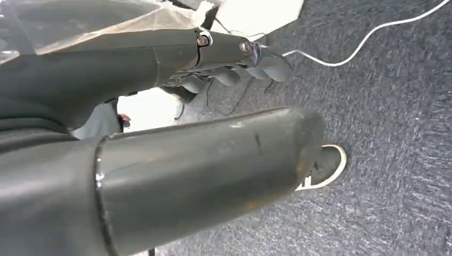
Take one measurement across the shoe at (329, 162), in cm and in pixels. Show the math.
Real size ≈ 12.4 cm
Edge pixels: (313, 188), (339, 147)
Size in the image = √((339 - 313)² + (188 - 147)²) = 49 px
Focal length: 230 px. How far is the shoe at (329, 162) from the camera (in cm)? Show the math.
Distance = focal length × real size / size in the image = 230 × 12.4 / 49 = 58.2 cm
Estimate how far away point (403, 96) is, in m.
0.512
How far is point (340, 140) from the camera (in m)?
0.587
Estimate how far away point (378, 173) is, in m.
0.503
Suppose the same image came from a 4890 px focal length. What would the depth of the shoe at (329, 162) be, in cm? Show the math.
Distance = focal length × real size / size in the image = 4890 × 12.4 / 49 = 1237.5 cm
